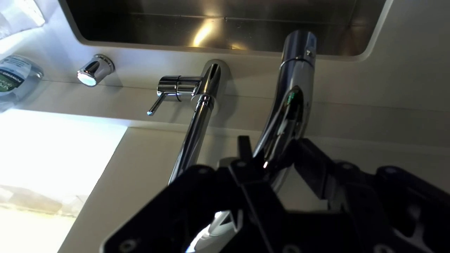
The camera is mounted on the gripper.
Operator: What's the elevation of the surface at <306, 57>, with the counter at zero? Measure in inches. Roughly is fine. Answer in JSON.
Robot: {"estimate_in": 10}
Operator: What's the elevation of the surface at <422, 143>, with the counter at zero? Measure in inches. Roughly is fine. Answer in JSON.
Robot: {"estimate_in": 4}
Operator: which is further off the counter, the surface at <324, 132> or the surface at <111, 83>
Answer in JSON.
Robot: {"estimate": "surface at <324, 132>"}
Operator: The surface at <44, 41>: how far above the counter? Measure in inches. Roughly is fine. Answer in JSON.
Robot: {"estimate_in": 0}
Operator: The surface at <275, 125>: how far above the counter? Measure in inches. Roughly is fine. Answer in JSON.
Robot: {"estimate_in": 12}
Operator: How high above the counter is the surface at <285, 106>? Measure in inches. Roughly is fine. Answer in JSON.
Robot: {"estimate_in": 12}
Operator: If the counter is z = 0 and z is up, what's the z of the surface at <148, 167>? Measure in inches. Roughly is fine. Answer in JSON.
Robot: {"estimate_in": 7}
